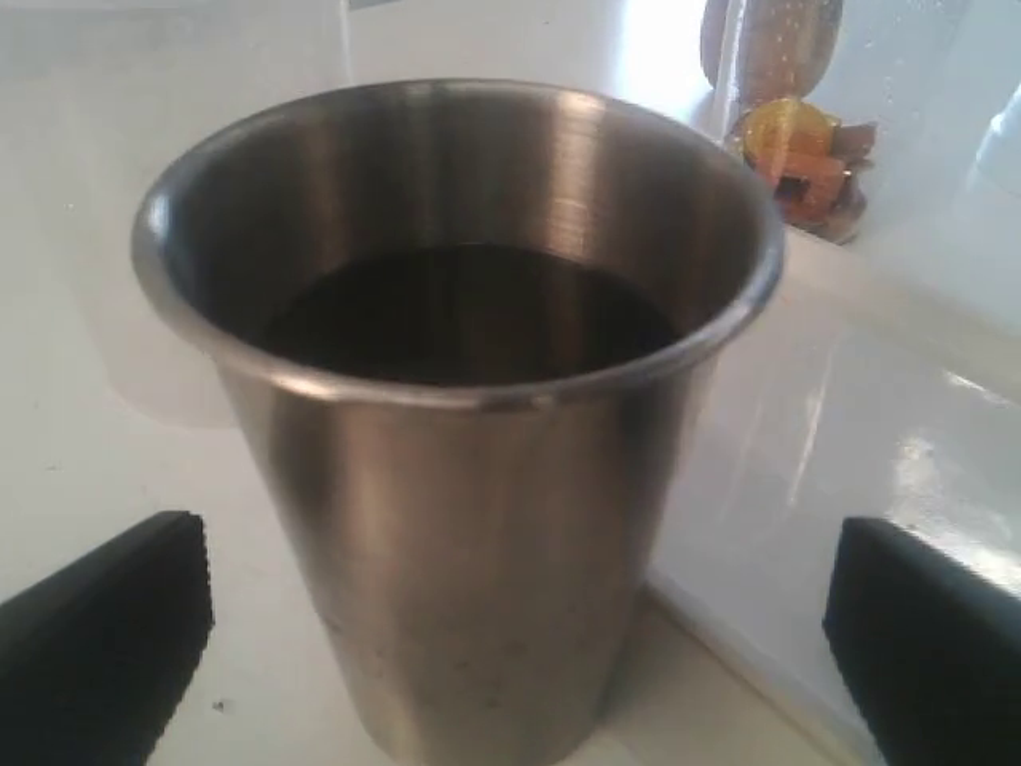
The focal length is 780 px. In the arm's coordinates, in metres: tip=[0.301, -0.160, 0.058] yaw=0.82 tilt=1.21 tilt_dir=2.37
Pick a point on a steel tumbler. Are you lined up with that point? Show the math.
Steel tumbler: at (465, 431)
Spot straight below the gripper: (502, 746)
Gap right in the image: about -0.008 m
Gap up in the image: about -0.015 m (measured parallel to the ground, though from here the point appears above the landing spot)
Image right, in the arm's axes = (cos(yaw), sin(yaw)) = (cos(0.82), sin(0.82)) = (0.682, 0.731)
Image up, in the arm's axes = (-sin(yaw), cos(yaw)) = (-0.731, 0.682)
Move = gap right * image right + gap up * image up = -0.008 * (0.682, 0.731) + (-0.015) * (-0.731, 0.682) = (0.006, -0.016) m
New position = tip + move = (0.301, -0.160) + (0.006, -0.016) = (0.307, -0.176) m
Distance to move = sqrt(0.006^2 + (-0.016)^2) = 0.017 m
Lined up (within 0.02 m)? 0.017 < 0.02, so yes
